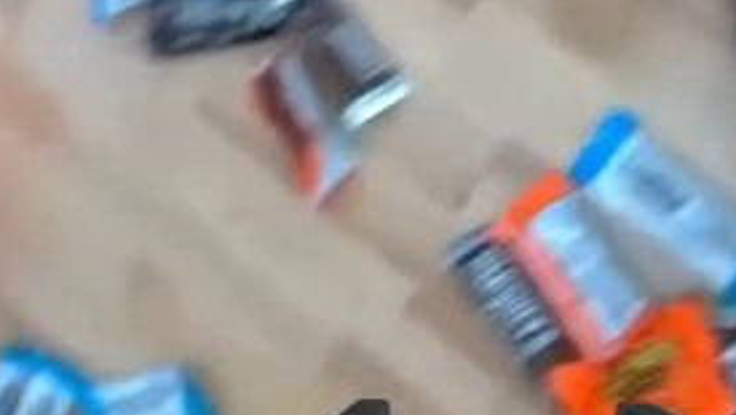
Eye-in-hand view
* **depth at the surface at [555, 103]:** 38 cm
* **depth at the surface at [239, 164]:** 47 cm
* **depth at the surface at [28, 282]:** 56 cm
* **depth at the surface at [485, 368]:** 41 cm
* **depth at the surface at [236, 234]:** 47 cm
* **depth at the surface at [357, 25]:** 42 cm
